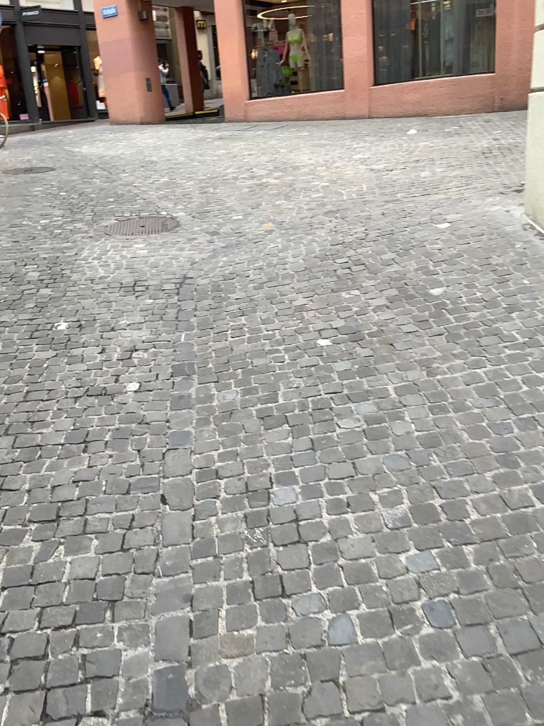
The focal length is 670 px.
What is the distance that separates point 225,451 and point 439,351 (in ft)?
3.92

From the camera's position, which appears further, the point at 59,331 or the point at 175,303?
the point at 175,303

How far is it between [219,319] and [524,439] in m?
2.03

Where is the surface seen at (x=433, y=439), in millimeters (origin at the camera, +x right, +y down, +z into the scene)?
(628, 295, 2629)

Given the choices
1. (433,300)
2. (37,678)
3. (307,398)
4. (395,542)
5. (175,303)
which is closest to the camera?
(37,678)

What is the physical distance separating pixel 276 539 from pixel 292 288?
2.36m

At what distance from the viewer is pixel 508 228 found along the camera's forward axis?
4701 mm

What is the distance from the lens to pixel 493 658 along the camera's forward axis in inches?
68.9

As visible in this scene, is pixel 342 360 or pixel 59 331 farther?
pixel 59 331

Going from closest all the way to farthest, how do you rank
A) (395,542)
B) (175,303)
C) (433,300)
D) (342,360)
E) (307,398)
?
(395,542), (307,398), (342,360), (433,300), (175,303)

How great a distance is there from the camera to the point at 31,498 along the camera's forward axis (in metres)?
2.56

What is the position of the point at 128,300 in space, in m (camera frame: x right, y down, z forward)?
(-0.96, -0.42, 4.47)

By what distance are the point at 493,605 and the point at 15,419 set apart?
7.25 feet

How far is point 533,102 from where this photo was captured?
4.30 meters

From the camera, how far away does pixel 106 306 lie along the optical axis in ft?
14.4

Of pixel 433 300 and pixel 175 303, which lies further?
pixel 175 303

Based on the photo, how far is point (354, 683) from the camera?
5.66 feet

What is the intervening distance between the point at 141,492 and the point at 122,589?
497 millimetres

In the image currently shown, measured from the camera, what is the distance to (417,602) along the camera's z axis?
193cm

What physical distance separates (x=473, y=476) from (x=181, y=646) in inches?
45.5

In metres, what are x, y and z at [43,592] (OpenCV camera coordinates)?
(-0.72, 0.72, 2.12)

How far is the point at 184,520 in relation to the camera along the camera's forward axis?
238cm

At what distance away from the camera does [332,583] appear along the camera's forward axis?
2.04 metres
